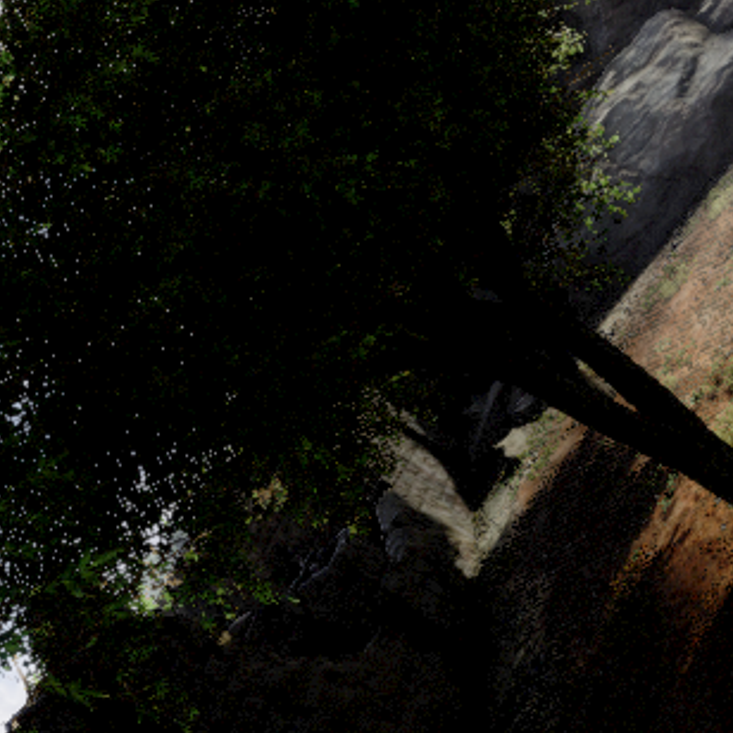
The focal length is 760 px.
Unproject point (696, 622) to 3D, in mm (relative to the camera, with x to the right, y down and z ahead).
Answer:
(3669, 2903, 8706)

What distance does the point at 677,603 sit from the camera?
934 centimetres

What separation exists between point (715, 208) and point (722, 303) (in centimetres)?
391

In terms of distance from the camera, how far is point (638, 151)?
66.1 feet

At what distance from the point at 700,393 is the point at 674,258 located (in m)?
6.56

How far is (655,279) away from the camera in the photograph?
1824cm

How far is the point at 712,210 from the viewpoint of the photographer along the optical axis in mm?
16867

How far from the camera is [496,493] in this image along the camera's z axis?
19803 mm

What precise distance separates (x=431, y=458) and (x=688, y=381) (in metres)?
11.0

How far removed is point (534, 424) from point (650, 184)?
6.61 m

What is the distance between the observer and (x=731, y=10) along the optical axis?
1869cm

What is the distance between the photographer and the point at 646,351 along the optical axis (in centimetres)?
1578

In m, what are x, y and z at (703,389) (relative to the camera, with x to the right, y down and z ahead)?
(5.12, 0.40, 12.12)

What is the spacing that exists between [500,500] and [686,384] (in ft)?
23.7

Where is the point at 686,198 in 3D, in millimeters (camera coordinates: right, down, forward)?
(7658, -3966, 19295)

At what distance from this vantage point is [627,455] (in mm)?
13467

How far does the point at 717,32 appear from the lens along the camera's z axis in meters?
19.4
